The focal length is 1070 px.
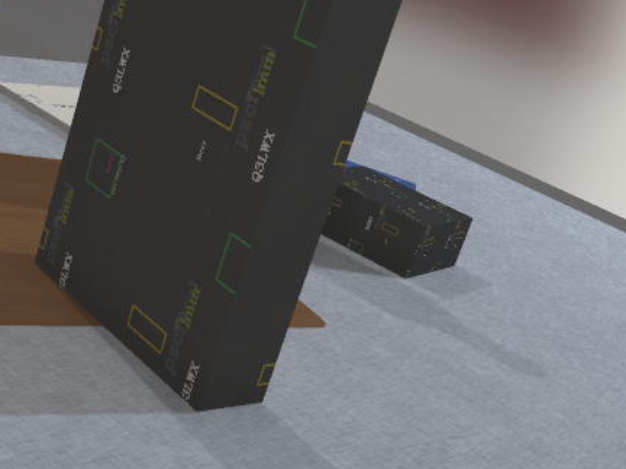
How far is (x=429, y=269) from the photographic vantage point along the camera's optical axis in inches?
41.41

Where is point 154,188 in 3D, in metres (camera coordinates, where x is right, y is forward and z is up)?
(-0.100, 0.672, 0.029)

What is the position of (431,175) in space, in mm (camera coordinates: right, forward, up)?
(162, 1475, 81)

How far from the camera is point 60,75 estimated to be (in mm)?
1329

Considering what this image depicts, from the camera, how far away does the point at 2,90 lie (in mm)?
1163

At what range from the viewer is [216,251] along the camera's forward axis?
2.068 feet

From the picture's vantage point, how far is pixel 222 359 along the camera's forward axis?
2.089 ft

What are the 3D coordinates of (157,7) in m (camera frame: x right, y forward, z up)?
(-0.099, 0.671, 0.144)

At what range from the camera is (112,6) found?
27.74 inches

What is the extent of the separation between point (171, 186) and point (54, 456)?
0.615ft

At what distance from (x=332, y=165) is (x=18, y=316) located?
0.23m

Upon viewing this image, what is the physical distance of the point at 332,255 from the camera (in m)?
1.01

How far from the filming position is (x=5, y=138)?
1020 mm

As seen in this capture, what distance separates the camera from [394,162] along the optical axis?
1480 millimetres

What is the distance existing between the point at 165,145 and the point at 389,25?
160mm
